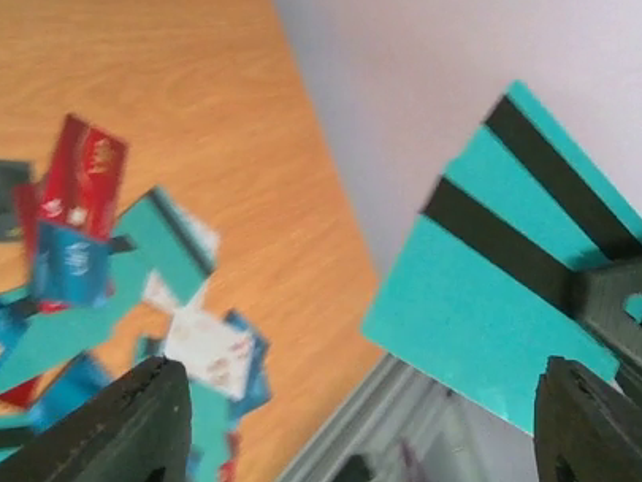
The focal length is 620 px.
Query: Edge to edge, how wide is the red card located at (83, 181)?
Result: 5.1cm.
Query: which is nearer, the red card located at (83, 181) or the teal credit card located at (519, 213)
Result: The teal credit card.
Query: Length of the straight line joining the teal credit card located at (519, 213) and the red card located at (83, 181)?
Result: 35.4cm.
